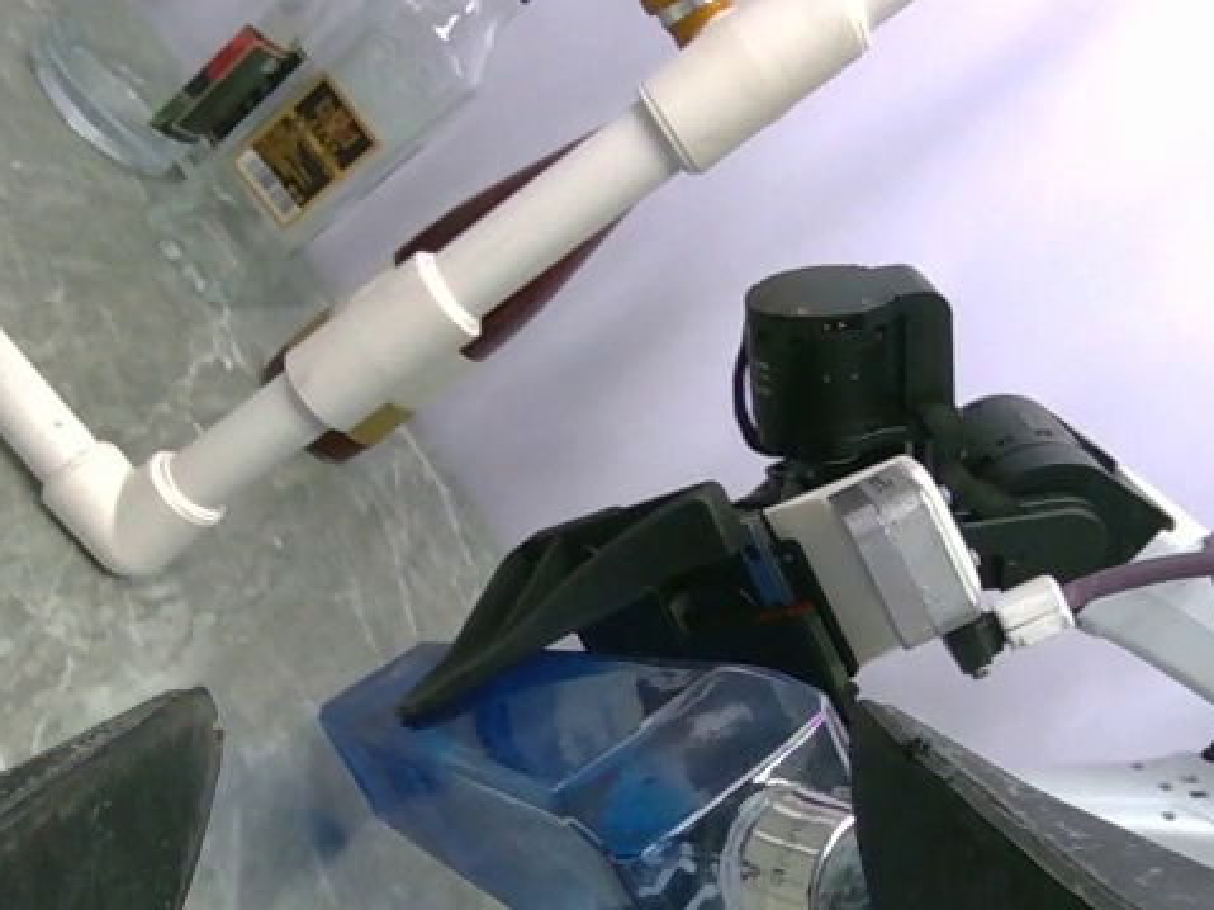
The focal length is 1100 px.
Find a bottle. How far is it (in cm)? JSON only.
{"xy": [110, 64], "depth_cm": 63.7}
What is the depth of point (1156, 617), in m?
0.43
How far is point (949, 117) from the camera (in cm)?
71.3
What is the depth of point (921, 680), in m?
0.79
